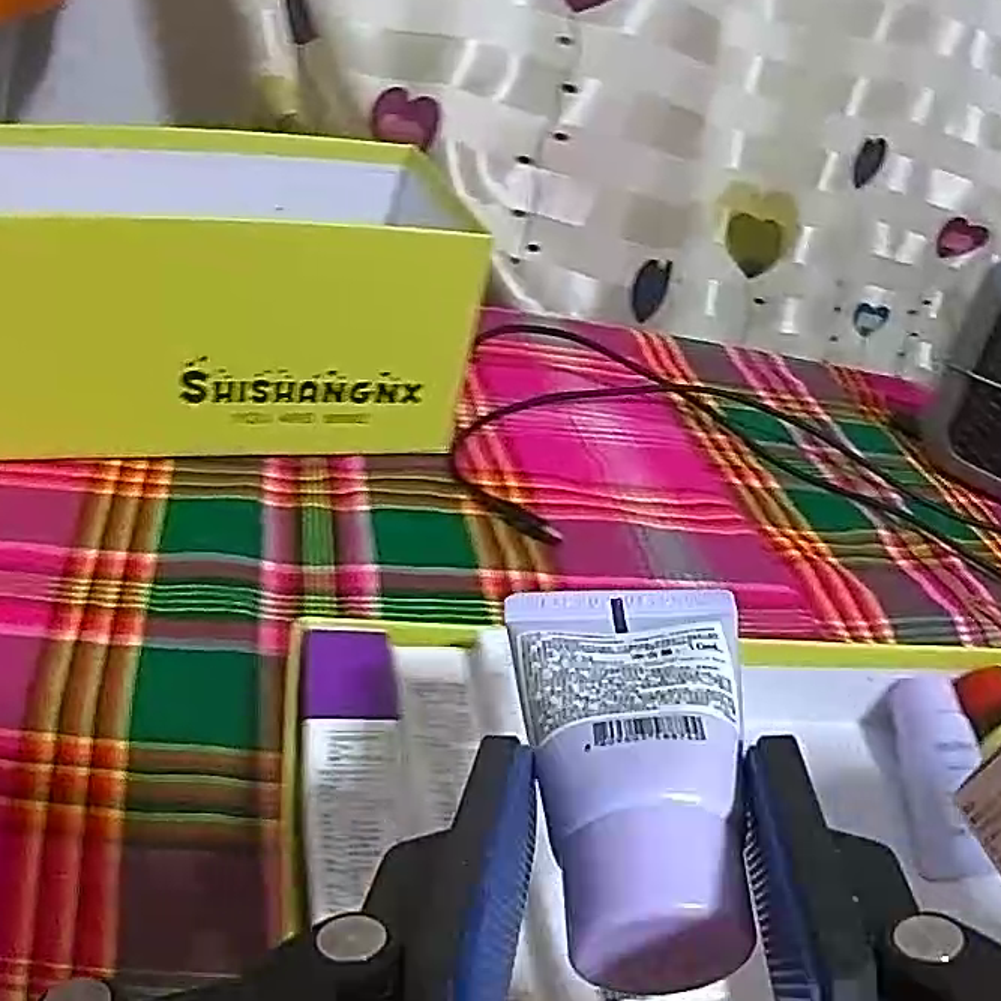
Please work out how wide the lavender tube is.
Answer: Approximately 25 mm
